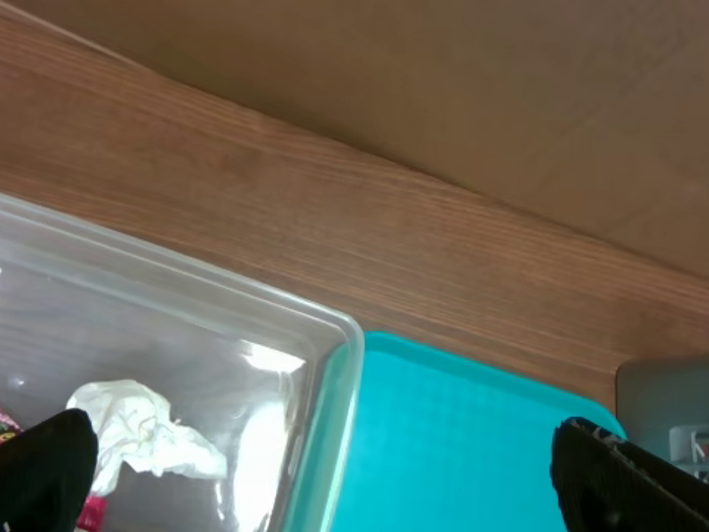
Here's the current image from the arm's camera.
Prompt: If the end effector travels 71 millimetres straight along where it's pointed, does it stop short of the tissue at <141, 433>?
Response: yes

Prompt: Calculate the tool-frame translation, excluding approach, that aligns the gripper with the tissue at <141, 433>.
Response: It's 122 millimetres to the left and 164 millimetres down in the gripper's frame.

